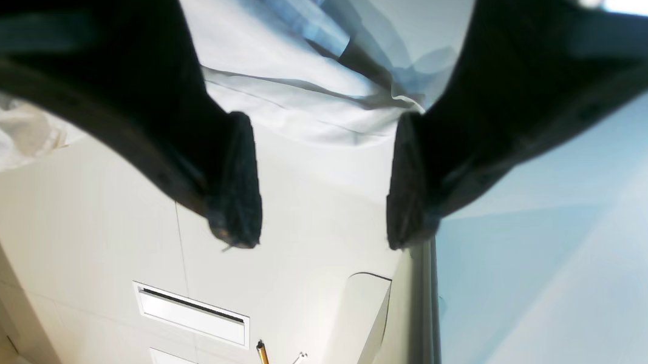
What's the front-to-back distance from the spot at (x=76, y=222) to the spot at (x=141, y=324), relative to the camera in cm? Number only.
8.5
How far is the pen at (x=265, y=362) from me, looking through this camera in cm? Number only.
58.2
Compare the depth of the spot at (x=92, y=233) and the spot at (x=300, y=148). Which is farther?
spot at (x=92, y=233)
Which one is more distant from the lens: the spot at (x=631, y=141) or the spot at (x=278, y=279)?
spot at (x=278, y=279)
